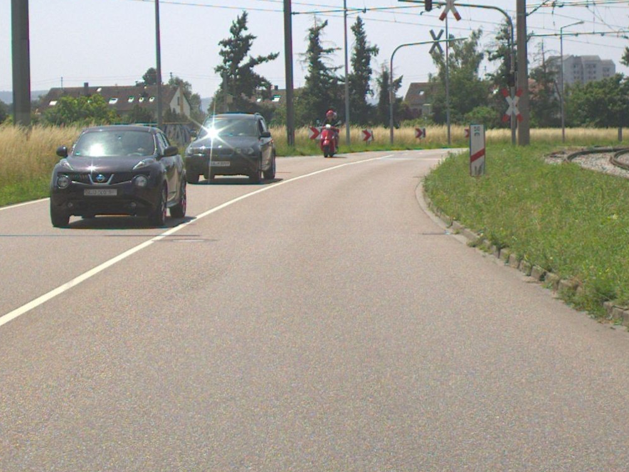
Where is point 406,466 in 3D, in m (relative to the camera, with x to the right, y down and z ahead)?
(0.44, 1.08, 10.20)

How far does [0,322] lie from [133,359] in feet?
10.2

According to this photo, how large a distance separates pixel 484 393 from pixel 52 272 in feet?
36.3

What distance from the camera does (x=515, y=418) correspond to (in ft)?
39.4

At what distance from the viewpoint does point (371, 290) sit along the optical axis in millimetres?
20951

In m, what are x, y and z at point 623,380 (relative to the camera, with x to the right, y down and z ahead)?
(1.99, 0.93, 13.93)

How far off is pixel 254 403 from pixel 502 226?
16895 mm

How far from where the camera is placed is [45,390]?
1306 centimetres

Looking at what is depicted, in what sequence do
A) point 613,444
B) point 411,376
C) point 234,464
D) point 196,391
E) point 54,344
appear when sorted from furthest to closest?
point 54,344, point 411,376, point 196,391, point 613,444, point 234,464

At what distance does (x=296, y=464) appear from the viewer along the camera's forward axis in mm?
10127

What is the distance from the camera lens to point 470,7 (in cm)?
7864

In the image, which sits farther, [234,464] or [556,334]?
[556,334]

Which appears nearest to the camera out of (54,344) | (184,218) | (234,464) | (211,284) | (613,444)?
(234,464)

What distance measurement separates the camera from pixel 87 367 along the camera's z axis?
46.9 feet

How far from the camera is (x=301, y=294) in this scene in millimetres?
20421

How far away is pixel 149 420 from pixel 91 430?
1.64 ft

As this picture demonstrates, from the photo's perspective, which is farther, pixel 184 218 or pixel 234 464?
pixel 184 218

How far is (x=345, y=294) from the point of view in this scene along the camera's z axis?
2044 centimetres

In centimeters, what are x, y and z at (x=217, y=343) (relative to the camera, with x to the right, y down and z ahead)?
(-72, 79, 1600)

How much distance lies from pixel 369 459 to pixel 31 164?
128 feet

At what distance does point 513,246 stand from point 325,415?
555 inches

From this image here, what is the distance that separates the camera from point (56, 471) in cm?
996

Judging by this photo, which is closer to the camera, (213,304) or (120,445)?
(120,445)
